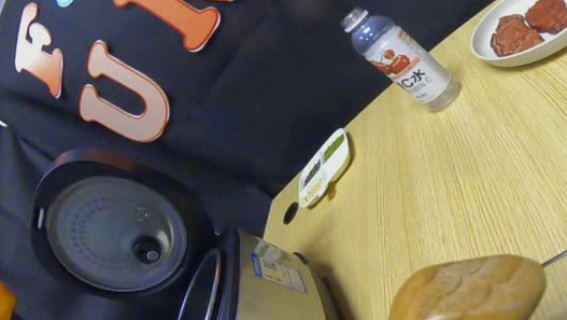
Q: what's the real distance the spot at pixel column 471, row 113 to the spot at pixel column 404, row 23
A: About 33.0 cm.
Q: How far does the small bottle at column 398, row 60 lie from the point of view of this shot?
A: About 38.9 cm.
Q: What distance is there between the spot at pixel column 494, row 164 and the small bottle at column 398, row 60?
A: About 18.9 cm.
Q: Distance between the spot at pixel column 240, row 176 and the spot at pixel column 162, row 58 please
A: About 40.6 cm.
